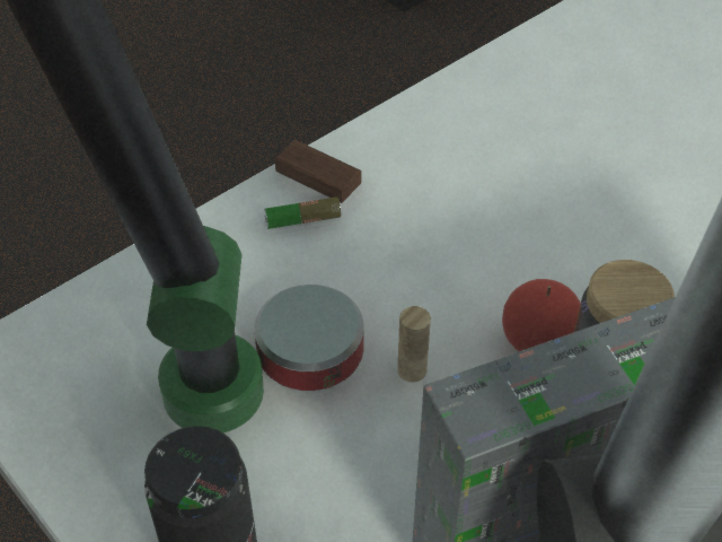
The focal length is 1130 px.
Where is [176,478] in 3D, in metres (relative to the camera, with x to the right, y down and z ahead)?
(-0.112, 0.125, 0.690)

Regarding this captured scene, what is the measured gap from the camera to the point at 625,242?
3.220 ft

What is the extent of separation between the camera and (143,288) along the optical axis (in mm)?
948

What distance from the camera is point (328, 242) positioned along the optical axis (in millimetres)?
982

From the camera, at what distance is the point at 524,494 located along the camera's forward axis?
26.65 inches

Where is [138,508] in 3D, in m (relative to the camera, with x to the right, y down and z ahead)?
(-0.159, 0.170, 0.815)

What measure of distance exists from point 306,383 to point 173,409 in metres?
0.102

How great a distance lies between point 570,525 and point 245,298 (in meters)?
0.419

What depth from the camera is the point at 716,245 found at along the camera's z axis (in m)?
0.398

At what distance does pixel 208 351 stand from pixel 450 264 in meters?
0.255

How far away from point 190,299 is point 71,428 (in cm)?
18.8

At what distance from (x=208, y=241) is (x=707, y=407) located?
0.388m

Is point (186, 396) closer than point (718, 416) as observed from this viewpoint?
No

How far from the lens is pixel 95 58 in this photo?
0.609 metres

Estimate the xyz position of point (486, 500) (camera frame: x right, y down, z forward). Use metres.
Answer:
(0.074, 0.135, 0.663)

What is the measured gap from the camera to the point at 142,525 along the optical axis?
0.806m

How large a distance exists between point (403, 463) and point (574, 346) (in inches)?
8.66

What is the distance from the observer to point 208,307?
2.447ft

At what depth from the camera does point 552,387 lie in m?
0.646
